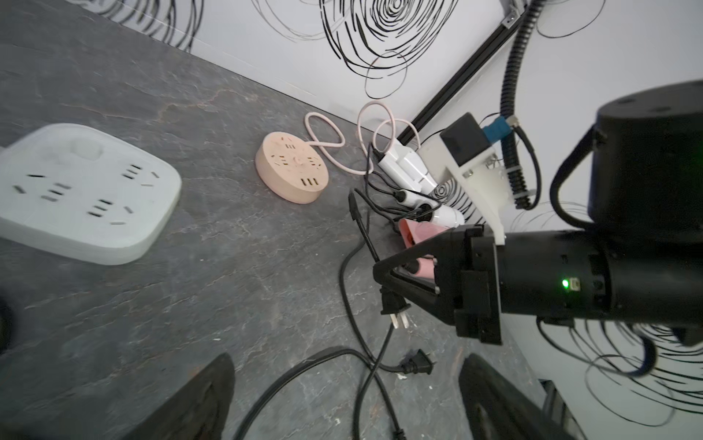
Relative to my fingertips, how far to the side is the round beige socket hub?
Close to 8.1 cm left.
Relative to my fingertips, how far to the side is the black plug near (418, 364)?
Close to 9.2 cm right.
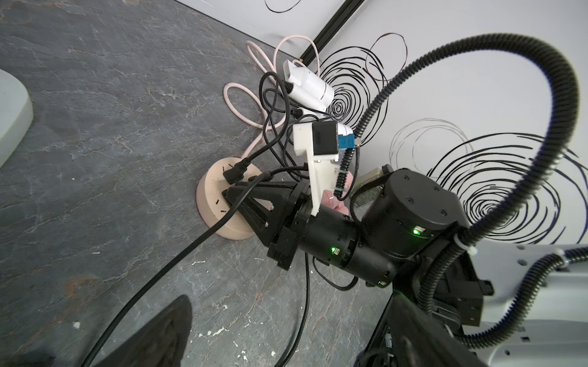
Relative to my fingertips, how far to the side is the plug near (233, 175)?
Close to 7.9 cm left.
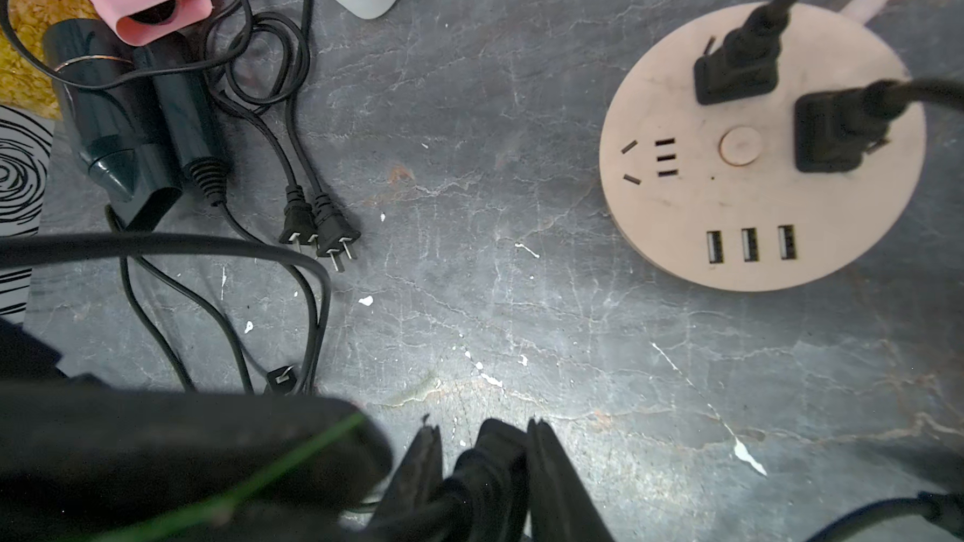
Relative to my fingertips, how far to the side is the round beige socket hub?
Close to 9.9 cm right.
